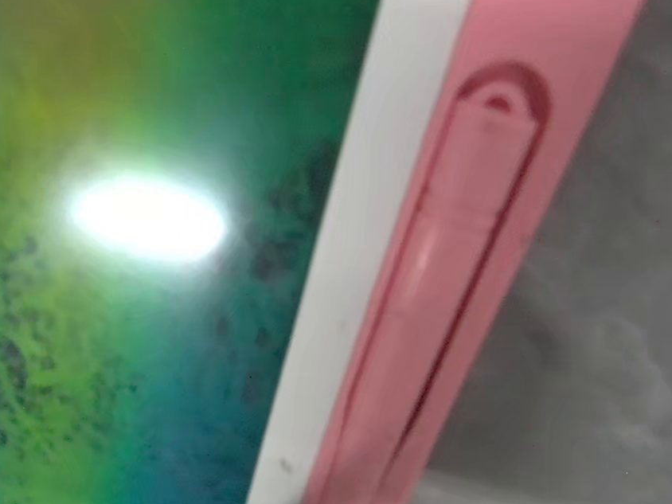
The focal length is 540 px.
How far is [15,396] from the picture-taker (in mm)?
84

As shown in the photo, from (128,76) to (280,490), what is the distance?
0.214 ft

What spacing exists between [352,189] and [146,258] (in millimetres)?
30

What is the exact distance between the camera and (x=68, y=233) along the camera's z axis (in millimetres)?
72

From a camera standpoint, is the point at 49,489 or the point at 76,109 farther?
the point at 49,489

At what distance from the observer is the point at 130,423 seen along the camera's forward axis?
85 mm

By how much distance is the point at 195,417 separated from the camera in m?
0.084

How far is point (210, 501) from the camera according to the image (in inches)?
3.59

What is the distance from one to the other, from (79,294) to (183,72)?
0.115 ft

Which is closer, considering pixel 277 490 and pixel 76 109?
pixel 76 109

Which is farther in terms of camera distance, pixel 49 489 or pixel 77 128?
pixel 49 489

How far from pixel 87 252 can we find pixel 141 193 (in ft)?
0.042

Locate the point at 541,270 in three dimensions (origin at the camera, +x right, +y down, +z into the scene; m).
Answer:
(0.026, 0.002, 0.075)

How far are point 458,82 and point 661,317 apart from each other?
4.0 cm

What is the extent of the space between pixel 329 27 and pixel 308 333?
38 millimetres

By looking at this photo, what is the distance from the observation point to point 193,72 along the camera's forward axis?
0.064m

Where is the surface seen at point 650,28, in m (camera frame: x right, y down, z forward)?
(0.032, -0.022, 0.064)

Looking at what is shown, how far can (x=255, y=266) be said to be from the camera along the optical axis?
0.241 feet

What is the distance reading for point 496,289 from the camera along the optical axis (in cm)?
7.5

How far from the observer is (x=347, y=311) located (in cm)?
7.6

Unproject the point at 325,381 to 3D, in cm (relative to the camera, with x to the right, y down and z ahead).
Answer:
(-0.2, 1.8, 8.0)
